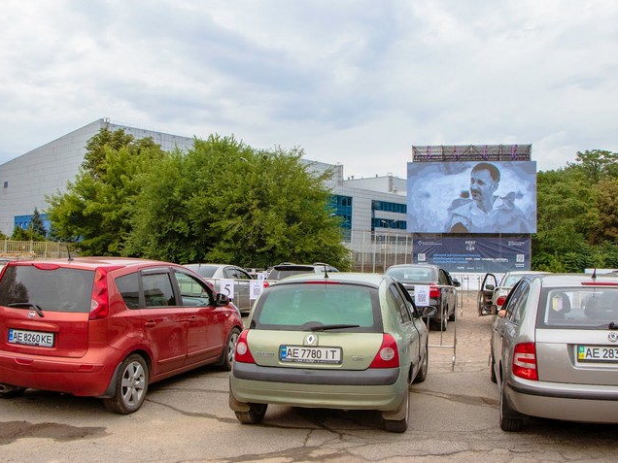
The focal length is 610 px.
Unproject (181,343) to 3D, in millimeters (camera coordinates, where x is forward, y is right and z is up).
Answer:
(7544, -1574, -1379)

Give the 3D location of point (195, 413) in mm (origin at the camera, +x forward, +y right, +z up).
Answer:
(6601, -1221, -1974)

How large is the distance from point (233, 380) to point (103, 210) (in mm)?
28549

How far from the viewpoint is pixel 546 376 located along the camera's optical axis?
5166 mm

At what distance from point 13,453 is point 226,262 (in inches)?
789

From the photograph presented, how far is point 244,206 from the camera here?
25.4m

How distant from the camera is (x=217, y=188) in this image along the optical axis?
25582 mm

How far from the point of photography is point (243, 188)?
83.3 ft

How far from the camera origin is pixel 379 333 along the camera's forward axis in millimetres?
5562

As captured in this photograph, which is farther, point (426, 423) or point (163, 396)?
point (163, 396)

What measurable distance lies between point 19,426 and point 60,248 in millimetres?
40787

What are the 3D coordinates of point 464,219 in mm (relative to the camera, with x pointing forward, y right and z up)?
(41969, 10894, 815)

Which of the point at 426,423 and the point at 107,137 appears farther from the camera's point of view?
the point at 107,137

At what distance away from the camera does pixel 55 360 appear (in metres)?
6.15

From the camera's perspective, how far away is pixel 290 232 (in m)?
25.4

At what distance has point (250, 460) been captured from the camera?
16.5ft

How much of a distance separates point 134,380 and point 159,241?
2040cm

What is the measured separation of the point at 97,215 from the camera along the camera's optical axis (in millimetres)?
33100

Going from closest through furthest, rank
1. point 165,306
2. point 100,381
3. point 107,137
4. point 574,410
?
point 574,410 → point 100,381 → point 165,306 → point 107,137

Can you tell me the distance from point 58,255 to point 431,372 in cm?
3871

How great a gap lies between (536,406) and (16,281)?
540cm

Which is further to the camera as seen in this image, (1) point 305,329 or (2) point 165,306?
(2) point 165,306

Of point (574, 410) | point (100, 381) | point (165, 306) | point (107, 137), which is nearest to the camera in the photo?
point (574, 410)
